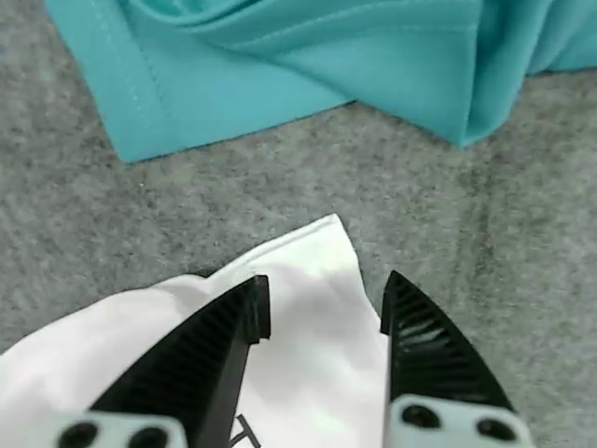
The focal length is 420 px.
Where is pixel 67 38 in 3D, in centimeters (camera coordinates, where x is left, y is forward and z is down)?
(5.2, 10.0, -4.2)

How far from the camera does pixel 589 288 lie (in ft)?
0.451

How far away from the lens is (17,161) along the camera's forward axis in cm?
12.1

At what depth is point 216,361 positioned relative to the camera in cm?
9.4

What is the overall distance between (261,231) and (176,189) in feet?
0.092

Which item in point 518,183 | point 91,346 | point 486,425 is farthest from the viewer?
point 91,346

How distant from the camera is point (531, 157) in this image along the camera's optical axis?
11.8 cm

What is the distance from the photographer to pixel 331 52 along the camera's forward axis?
0.314 ft

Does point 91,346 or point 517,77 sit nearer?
point 517,77

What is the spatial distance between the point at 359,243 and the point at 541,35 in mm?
70

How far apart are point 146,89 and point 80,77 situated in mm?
19

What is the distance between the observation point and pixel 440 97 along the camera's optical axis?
3.85 inches

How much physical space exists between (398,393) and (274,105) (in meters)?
0.073

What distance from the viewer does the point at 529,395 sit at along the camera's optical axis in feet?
0.529

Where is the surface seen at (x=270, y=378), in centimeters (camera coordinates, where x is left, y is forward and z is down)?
(0.6, 14.9, 5.5)

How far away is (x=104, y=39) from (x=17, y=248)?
2.96 inches

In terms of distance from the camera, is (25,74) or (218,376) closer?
(218,376)

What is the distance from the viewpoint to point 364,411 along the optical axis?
0.158m

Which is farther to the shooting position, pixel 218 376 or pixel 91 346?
pixel 91 346

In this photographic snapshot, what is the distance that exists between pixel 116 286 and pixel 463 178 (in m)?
0.114

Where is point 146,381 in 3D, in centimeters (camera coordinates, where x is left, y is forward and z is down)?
(2.9, 8.7, 3.3)

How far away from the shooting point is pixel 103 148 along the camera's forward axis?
11.9cm

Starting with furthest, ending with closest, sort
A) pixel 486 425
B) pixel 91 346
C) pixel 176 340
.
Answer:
pixel 91 346 > pixel 176 340 > pixel 486 425
